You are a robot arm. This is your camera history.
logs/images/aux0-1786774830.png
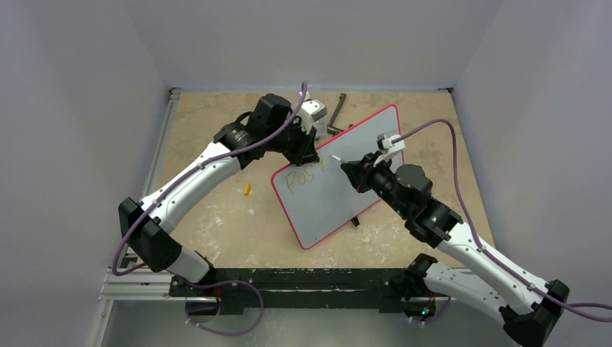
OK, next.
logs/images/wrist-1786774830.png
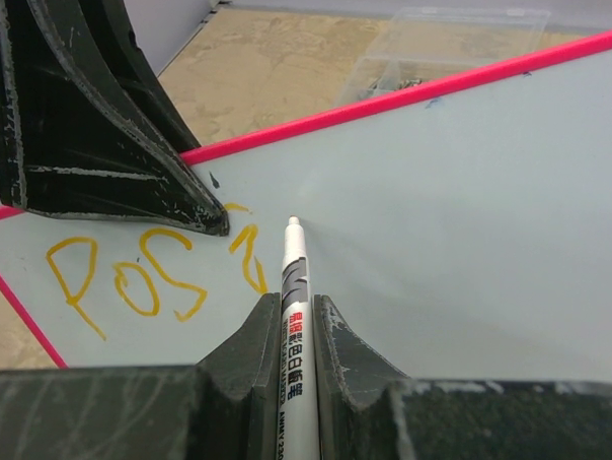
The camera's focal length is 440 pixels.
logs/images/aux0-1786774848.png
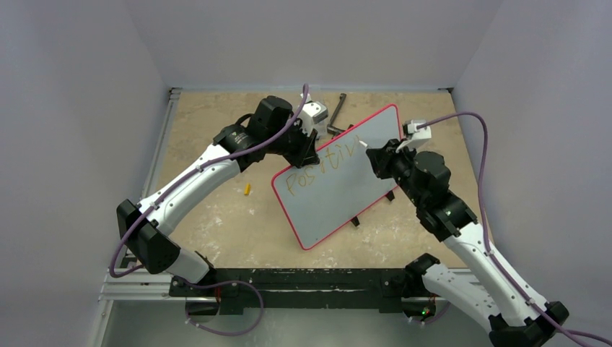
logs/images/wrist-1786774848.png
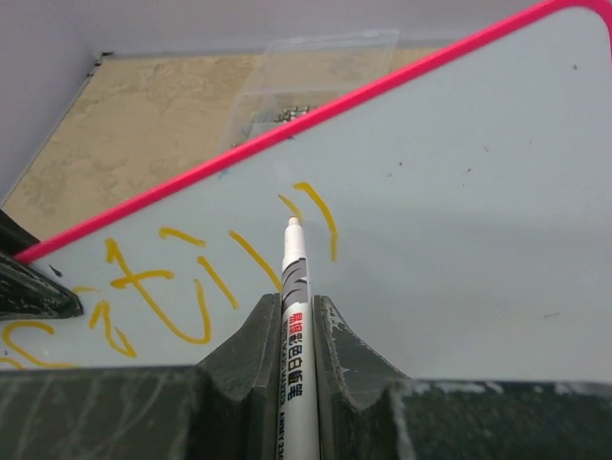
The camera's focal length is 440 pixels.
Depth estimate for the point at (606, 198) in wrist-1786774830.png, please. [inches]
Approx. 6.4 in.
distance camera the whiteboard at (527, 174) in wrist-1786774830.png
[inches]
Approx. 6.4 in.
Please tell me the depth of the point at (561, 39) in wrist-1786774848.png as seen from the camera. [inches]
Approx. 6.8 in.
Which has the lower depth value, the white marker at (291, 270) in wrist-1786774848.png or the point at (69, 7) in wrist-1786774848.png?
The white marker at (291, 270) in wrist-1786774848.png.
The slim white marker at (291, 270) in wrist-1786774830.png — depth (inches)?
Approx. 5.6 in.
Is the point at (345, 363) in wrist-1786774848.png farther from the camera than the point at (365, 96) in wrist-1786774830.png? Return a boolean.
False
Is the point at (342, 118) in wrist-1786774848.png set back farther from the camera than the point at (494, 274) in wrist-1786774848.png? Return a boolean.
False
